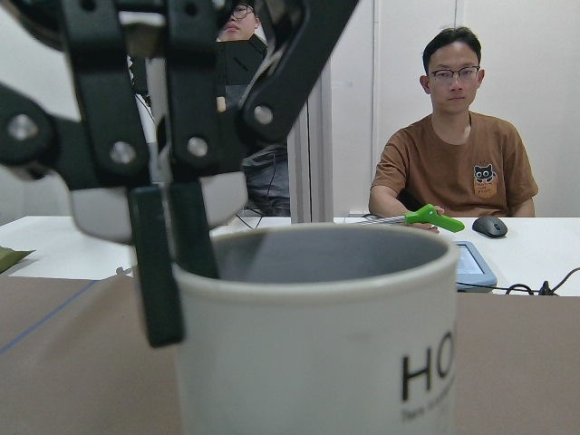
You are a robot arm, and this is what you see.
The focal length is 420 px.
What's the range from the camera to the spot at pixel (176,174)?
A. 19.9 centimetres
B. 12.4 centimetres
B
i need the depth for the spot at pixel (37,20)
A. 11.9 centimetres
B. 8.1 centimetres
A
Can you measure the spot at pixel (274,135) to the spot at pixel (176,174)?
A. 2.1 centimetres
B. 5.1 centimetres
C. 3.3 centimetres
C
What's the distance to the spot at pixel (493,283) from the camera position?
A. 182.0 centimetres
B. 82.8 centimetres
B
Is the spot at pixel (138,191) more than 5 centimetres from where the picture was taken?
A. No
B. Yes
B
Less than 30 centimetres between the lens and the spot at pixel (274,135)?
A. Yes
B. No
A
